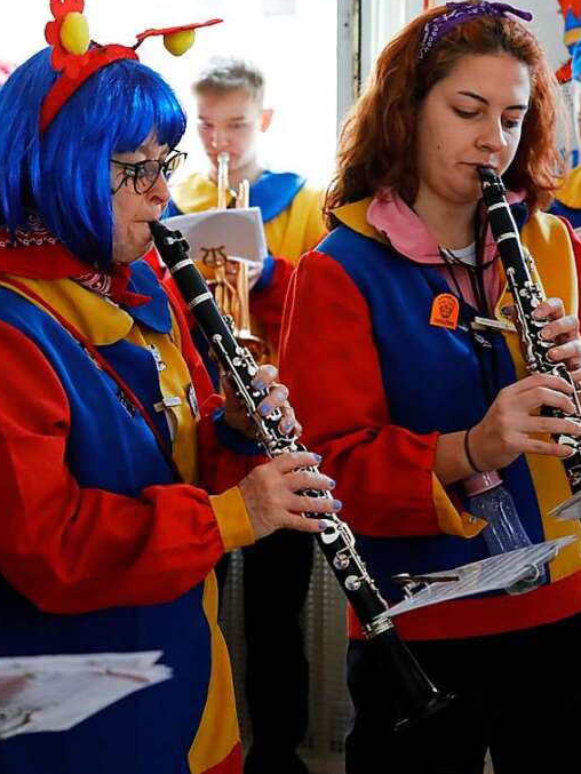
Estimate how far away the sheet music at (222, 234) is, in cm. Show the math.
Endpoints: (168, 226), (263, 223)
Actual size ≈ 21.2 cm
Size in the image = sqrt((263 - 168)^2 + (226 - 223)^2) = 95 px
Focal length ≈ 1320 px
Distance from the camera = focal length * actual size / size in the image = 1320 * 21.2 / 95 = 294.6 cm
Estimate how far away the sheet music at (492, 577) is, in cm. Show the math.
Endpoints: (404, 585), (571, 544)
Actual size ≈ 21.2 cm
Size in the image = sqrt((571 - 404)^2 + (585 - 544)^2) = 172 px
Distance from the camera = focal length * actual size / size in the image = 1320 * 21.2 / 172 = 162.7 cm
